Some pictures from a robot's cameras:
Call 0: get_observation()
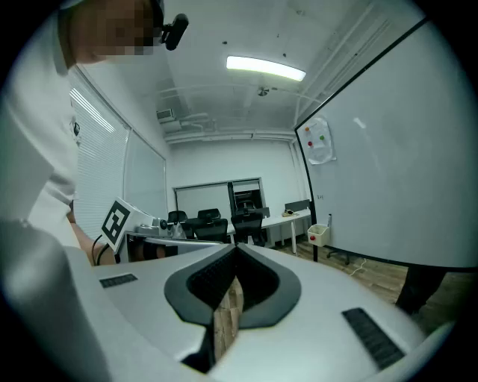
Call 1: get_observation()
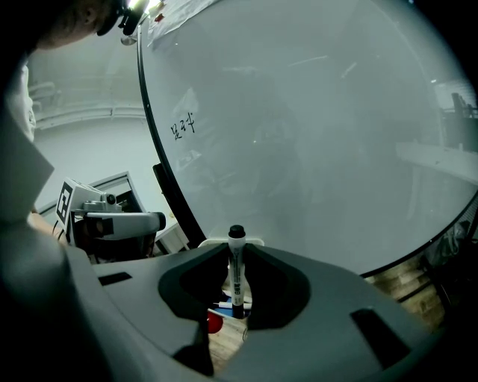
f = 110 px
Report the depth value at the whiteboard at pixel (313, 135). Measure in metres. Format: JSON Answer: {"estimate_m": 0.1}
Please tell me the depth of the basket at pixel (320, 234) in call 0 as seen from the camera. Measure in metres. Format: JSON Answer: {"estimate_m": 0.6}
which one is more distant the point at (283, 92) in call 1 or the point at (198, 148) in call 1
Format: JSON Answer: {"estimate": "point at (198, 148) in call 1"}
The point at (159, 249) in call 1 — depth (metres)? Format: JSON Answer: {"estimate_m": 1.6}
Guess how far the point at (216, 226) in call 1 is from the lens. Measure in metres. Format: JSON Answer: {"estimate_m": 0.2}
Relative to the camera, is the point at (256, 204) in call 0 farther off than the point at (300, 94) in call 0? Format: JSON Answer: {"estimate": true}
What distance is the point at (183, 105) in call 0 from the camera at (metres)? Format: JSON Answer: {"estimate_m": 2.2}
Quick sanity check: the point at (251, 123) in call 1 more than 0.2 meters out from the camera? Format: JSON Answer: {"estimate": false}
